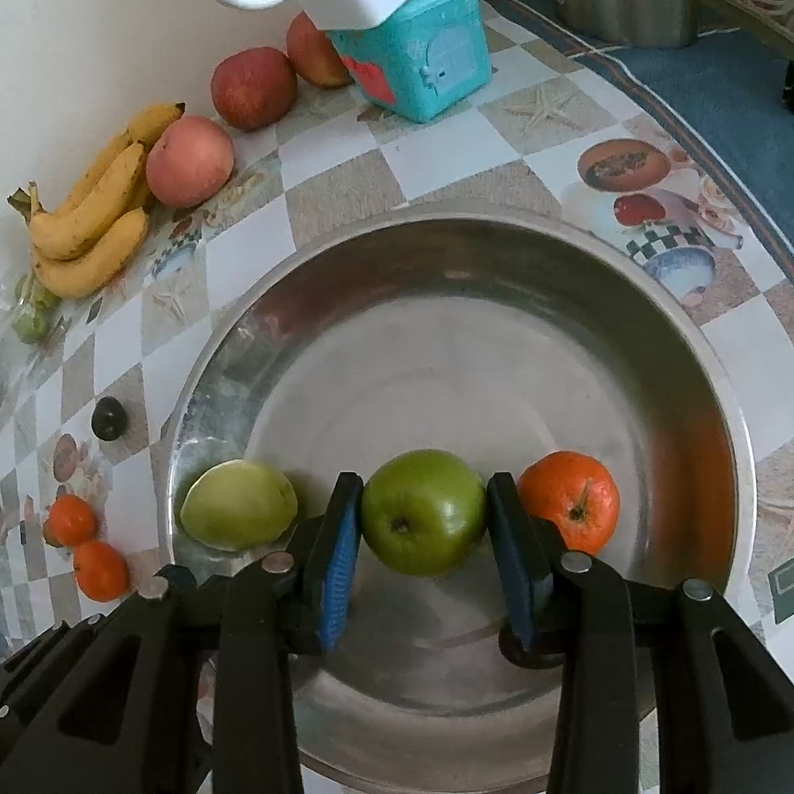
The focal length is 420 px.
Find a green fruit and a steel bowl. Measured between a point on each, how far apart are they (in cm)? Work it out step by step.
Green fruit: at (424, 504), depth: about 10.1 cm
Steel bowl: at (499, 338), depth: about 17.0 cm
Gap across the image: about 5.7 cm
Depth gap = 17.0 - 10.1 = 6.9 cm
Total distance = sqrt(gap across the image^2 + depth gap^2) = sqrt(5.7^2 + 6.9^2) = 8.9 cm
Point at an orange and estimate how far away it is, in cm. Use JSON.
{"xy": [567, 488], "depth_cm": 12.0}
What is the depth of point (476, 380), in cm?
16.8
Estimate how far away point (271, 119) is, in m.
0.278
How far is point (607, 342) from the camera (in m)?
0.148
